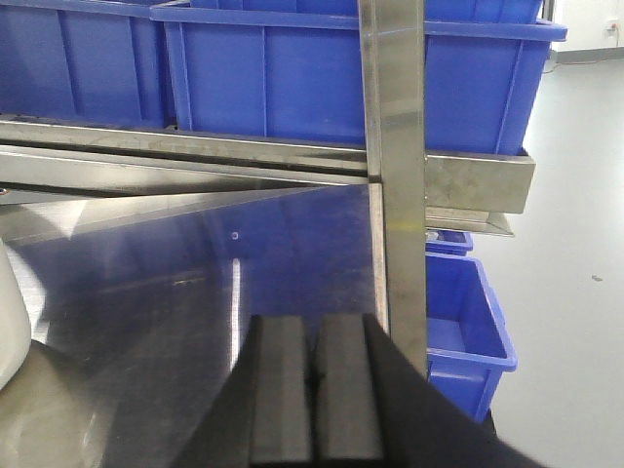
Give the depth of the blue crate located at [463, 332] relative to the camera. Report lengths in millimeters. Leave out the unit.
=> 1225
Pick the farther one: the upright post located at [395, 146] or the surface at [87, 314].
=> upright post located at [395, 146]
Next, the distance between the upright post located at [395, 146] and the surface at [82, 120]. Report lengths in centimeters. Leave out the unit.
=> 44.6
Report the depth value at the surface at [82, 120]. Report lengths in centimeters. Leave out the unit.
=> 67.2
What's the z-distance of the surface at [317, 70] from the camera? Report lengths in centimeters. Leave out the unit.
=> 54.5
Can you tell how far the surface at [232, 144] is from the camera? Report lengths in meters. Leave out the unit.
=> 0.572
